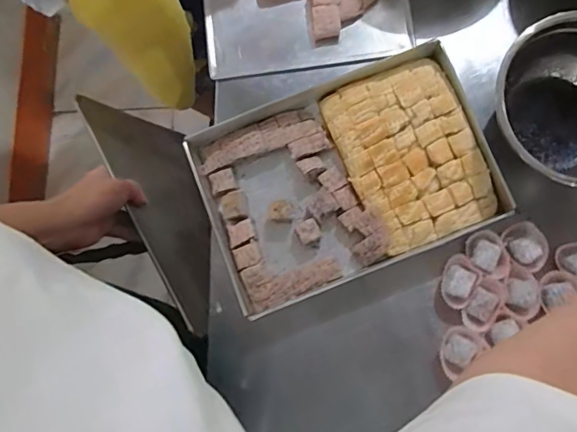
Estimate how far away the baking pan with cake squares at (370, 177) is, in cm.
55.7
